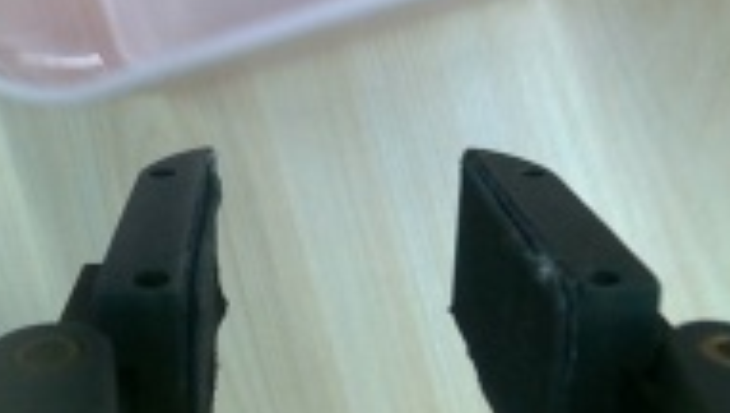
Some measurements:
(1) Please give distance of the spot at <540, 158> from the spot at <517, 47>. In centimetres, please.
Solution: The distance is about 3.6 cm.
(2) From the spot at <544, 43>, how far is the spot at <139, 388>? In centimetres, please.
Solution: Straight line: 21.6 cm.
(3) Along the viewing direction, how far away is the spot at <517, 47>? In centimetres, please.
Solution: It's 26.5 cm away.
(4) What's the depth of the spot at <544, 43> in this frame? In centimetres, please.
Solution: Roughly 26.5 cm.
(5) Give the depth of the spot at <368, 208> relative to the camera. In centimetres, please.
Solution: About 26.8 cm from the camera.
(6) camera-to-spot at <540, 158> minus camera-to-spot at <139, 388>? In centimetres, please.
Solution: Roughly 19.5 cm.
